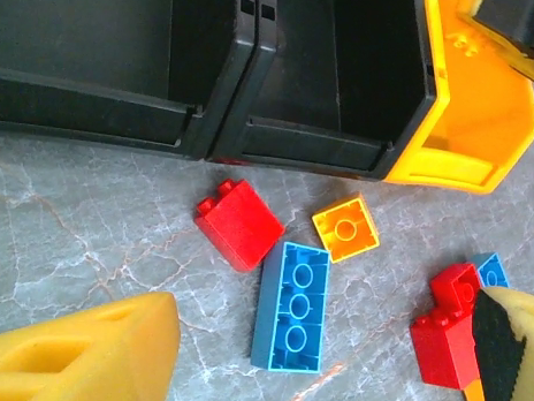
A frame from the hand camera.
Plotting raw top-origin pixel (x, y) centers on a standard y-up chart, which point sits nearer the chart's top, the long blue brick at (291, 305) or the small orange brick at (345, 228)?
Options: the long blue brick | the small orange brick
the long blue brick
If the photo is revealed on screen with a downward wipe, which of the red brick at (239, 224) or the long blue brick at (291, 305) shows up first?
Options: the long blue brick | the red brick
the red brick
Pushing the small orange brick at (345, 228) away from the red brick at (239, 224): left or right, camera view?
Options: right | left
right
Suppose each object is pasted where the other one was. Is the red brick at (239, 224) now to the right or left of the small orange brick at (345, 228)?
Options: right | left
right
